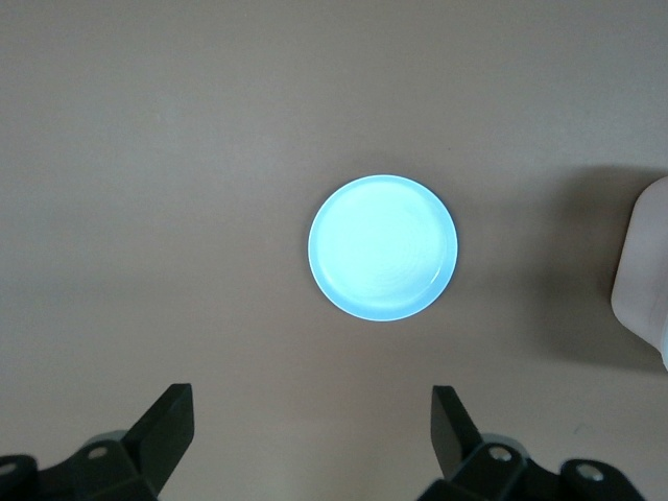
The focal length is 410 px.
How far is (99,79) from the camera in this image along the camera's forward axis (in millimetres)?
508

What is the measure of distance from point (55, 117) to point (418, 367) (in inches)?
22.91

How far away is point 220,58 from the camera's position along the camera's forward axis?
1.619ft

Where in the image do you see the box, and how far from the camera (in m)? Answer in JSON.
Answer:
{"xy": [647, 276], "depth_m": 0.430}

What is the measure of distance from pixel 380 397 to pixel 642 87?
1.642 feet

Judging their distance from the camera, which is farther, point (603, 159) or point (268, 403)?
point (268, 403)

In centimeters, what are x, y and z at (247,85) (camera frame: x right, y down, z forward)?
(-11.0, -21.0, 49.7)

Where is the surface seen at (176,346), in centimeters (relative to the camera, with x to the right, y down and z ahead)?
(-22.7, 12.9, 57.1)

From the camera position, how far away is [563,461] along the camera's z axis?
56.4 cm

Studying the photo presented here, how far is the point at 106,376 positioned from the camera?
588mm

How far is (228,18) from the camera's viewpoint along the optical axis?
0.484 metres

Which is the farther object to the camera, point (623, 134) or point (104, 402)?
point (104, 402)

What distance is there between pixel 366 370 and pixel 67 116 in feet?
1.700

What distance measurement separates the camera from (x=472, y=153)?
0.494 metres

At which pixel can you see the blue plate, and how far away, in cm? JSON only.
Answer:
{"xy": [383, 247], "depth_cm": 51.5}

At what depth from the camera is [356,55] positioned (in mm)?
482

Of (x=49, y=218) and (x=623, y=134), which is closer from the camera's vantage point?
(x=623, y=134)

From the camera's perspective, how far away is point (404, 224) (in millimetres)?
507

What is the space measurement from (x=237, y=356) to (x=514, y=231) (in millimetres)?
406
